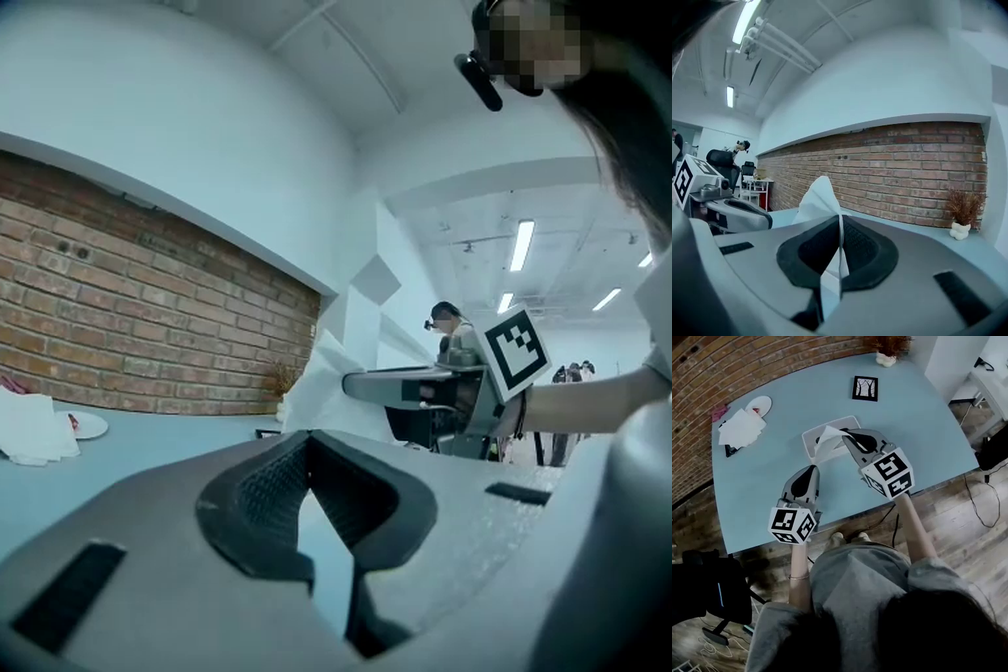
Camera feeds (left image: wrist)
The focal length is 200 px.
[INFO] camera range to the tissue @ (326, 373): 20.2 cm.
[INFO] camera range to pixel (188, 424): 48.8 cm.
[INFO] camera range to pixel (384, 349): 211.9 cm.
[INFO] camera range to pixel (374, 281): 119.0 cm.
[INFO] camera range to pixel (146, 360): 45.8 cm.
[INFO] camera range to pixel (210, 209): 51.2 cm.
